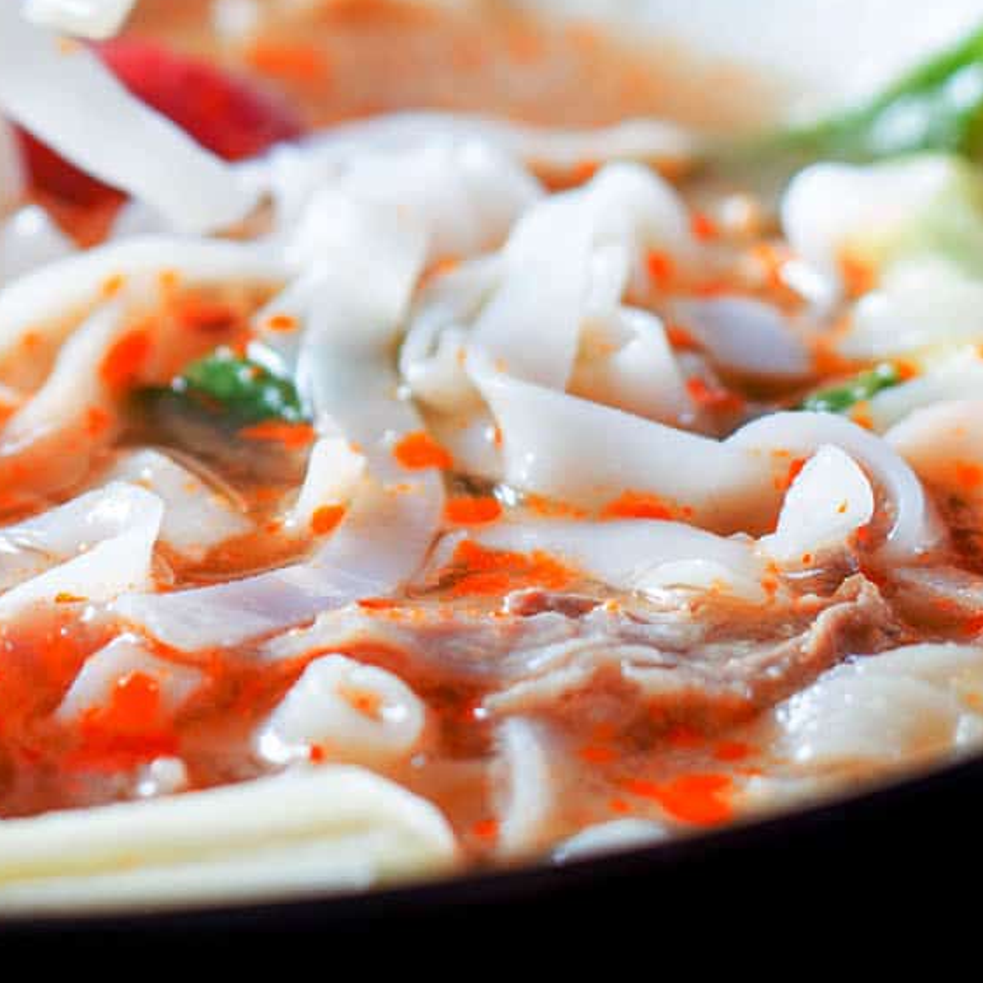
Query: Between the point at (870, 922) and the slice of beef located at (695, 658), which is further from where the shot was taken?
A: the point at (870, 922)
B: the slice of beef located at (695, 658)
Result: B
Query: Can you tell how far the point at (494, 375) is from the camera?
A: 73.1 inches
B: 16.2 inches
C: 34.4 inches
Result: B
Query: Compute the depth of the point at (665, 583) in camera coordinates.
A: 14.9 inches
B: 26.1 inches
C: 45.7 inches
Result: A
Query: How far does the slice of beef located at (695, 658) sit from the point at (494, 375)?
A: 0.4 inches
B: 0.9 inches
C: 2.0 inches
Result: C
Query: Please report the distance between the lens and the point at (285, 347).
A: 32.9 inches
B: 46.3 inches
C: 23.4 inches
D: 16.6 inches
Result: D
